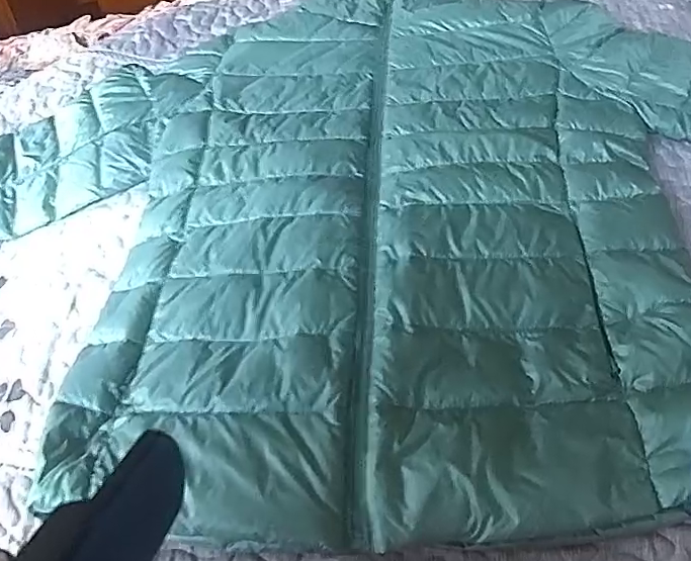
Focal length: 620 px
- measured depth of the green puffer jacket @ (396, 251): 42 cm
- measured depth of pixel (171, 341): 41 cm
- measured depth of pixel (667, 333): 34 cm
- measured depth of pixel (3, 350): 46 cm
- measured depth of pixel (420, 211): 44 cm
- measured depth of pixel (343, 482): 32 cm
